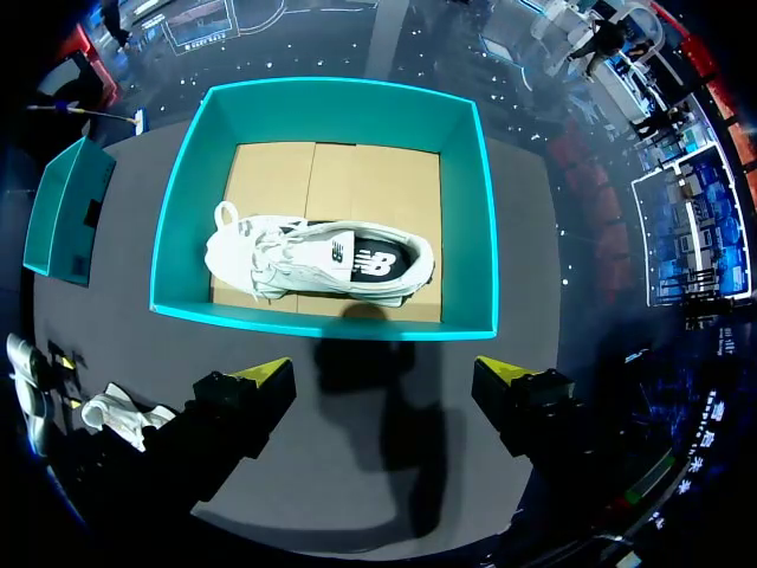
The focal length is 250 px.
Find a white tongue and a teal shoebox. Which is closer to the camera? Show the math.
White tongue: at (329, 251), depth: about 25.4 cm
Teal shoebox: at (301, 109), depth: about 28.4 cm
Comparison: 25.4 < 28.4
Answer: white tongue
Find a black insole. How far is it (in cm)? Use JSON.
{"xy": [382, 260], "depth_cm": 30.6}
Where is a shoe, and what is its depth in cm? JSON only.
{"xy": [269, 257], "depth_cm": 24.6}
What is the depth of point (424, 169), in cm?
38.5
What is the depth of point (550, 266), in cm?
42.1
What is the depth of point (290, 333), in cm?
20.1
